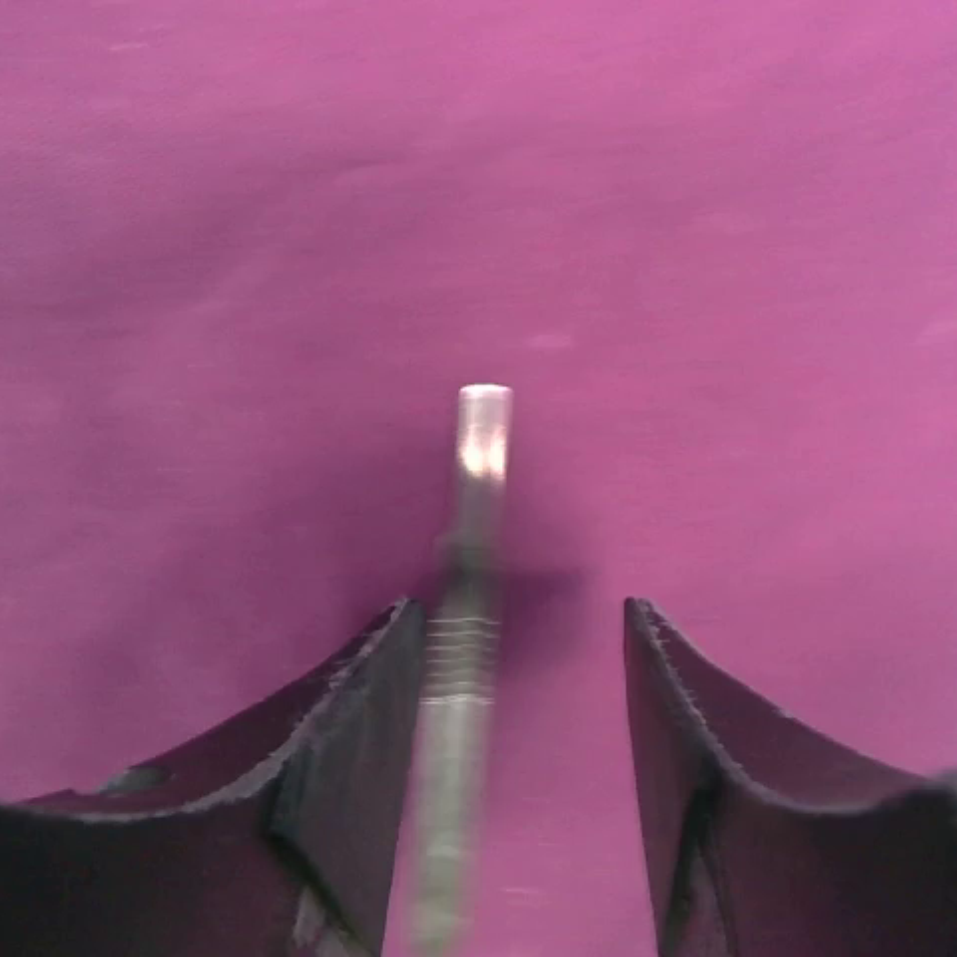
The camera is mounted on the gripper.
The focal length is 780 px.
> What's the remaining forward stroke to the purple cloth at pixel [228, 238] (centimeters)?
roughly 3.1 cm
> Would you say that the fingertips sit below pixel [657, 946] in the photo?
no
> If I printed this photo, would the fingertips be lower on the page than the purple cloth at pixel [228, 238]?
yes
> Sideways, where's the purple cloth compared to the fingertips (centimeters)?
left by 4.5 cm
